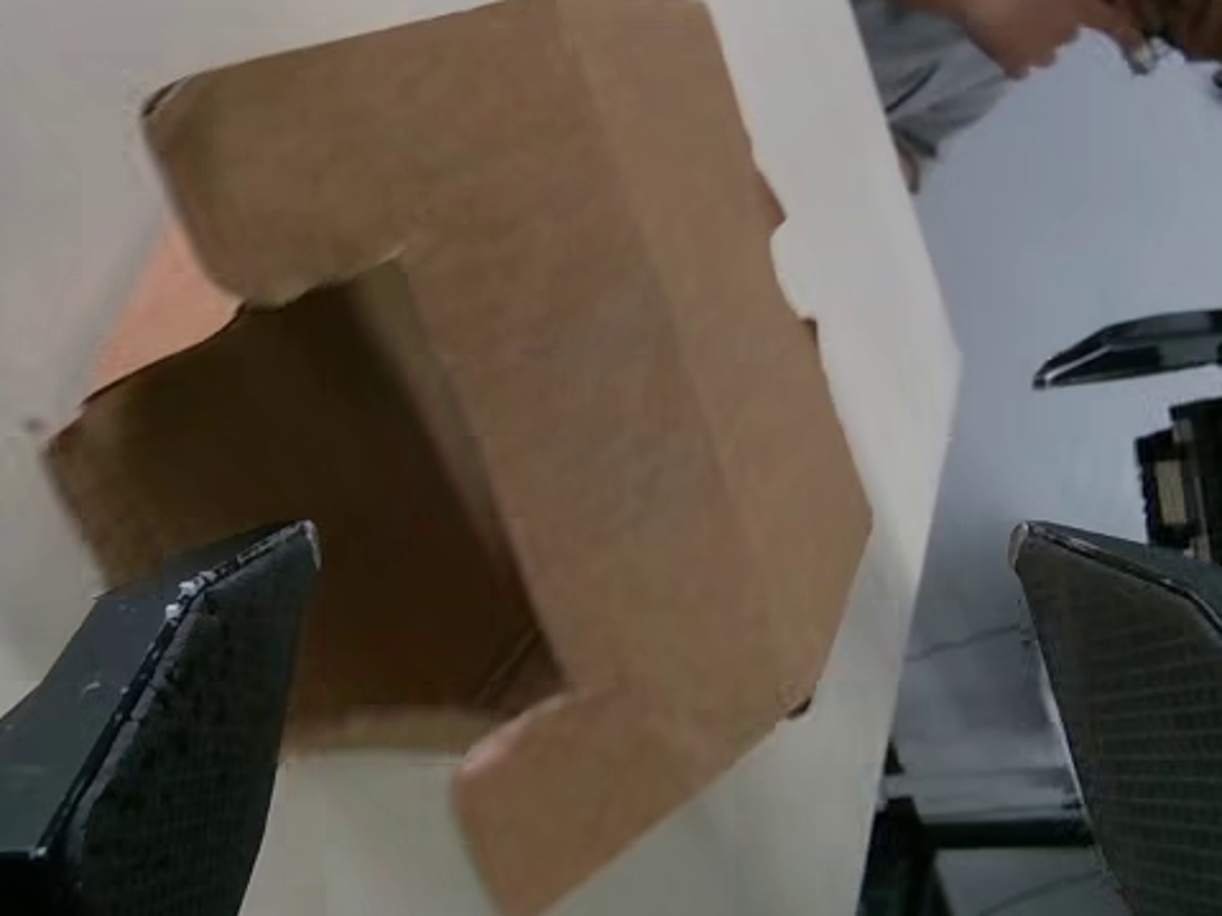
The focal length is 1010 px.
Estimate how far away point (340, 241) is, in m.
0.100
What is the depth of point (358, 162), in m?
0.101
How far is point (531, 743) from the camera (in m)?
0.116
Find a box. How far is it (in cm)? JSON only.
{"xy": [488, 338], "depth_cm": 11.1}
